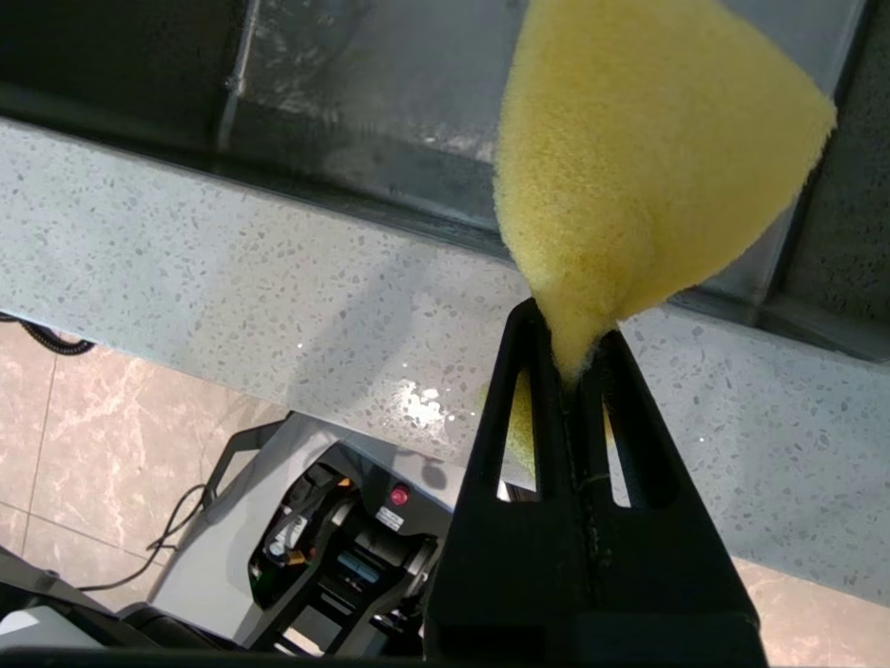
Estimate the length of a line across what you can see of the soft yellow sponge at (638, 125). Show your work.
Actual size ≈ 5.6 cm
Endpoints: (501, 228), (761, 34)
Size in the image = √((761 − 501)² + (228 − 34)²) = 324 px
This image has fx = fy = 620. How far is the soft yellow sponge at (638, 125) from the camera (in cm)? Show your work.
Depth = focal length × actual size / size in the image = 620 × 5.6 / 324 = 10.7 cm
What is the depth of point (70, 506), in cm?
140.6
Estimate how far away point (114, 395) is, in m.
1.352
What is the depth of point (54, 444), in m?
1.393
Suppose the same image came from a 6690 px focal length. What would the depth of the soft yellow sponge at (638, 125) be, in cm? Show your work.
Depth = focal length × actual size / size in the image = 6690 × 5.6 / 324 = 115.6 cm
